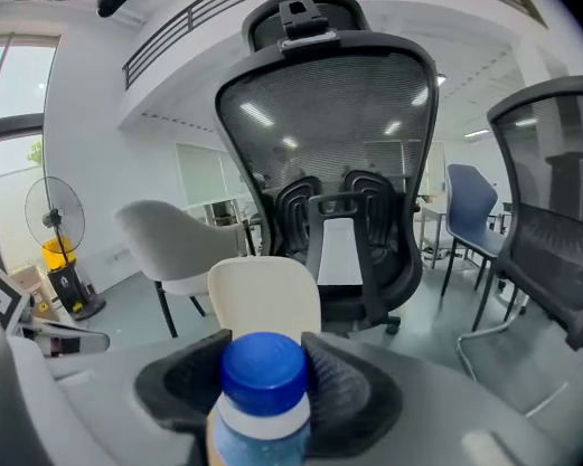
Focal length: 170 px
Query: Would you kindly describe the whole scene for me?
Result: The view is a wide-angle look across a bright room with white walls, a pale floor and an upper level with a railing. Several chairs stand around, including a black mesh office chair in the middle and a blue one to the right, and a standing fan is by the window on the left. In the foreground, dark gripper fingers are on either side of a bottle with a blue cap.
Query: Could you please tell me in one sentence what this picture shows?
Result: A bottle with a blue cap is held between dark gripper fingers in a bright office-like room with several chairs.
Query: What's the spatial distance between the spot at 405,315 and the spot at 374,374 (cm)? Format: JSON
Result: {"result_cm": 109.3}
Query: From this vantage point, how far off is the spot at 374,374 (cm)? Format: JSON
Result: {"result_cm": 5.3}
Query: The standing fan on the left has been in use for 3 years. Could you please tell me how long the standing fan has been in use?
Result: 3 years
